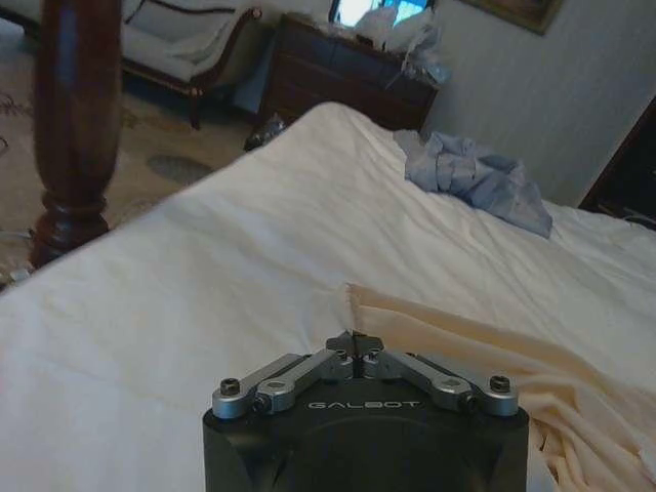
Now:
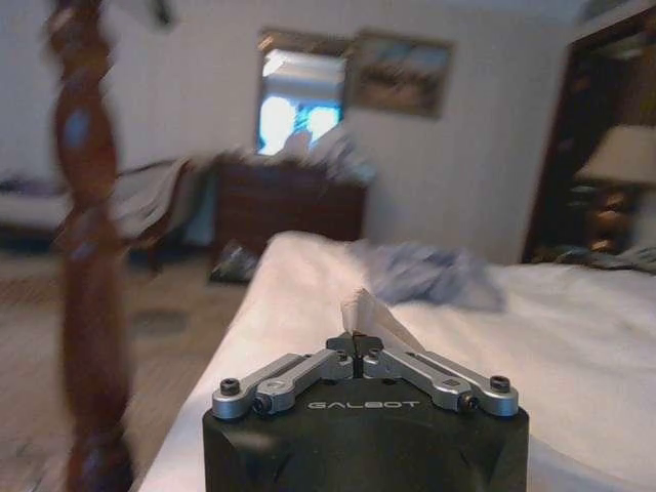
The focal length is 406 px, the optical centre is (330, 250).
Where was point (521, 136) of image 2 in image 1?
[631, 78]
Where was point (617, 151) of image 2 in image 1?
out of view
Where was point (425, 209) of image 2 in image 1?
[491, 136]
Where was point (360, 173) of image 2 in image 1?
[435, 73]
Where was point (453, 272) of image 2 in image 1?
[503, 179]
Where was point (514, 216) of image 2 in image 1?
[584, 169]
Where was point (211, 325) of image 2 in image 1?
hidden
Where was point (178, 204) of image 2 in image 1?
[232, 57]
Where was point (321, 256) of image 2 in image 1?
[363, 132]
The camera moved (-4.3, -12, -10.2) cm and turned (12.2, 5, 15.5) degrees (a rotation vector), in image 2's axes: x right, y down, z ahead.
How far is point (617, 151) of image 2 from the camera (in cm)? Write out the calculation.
In image 1: out of view, so can't triangulate
Estimated depth ≈ 226.0 cm
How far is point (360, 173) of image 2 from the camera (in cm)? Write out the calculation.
In image 1: (435, 73)
Lens distortion: small
Corrected for the turn = (435, 73) rotated by (-12.2, -5, -15.5) degrees = (357, 154)
Shift in y = 154 − 173 = -19 px
Pixels from centre = 154 − 250 = -96 px
Depth = (focal length × move down − pixels from centre × move ahead) / shift = (406 × (-12) − (-96) × (-10.2)) / (-19) = (-4872 − 979.2) / (-19) = -5851.2 / (-19) = 308.0 cm
